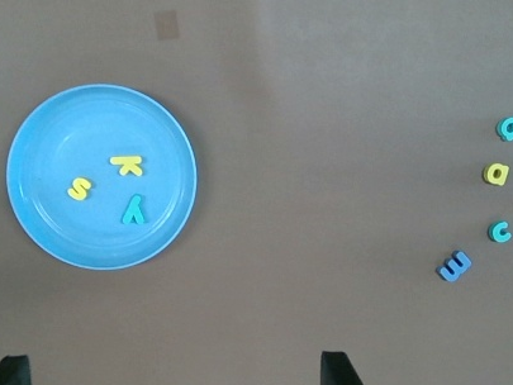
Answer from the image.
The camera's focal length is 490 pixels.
> does the blue plate seen at x=99, y=210 fall within 900 mm of gripper tips
yes
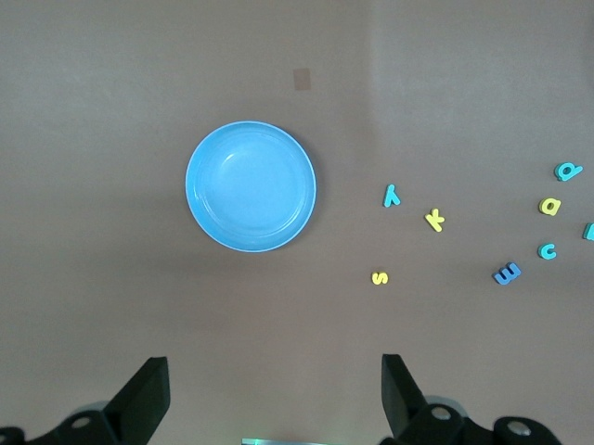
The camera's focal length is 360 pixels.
> does the blue plate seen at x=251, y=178 fall within 180 mm of gripper tips
no
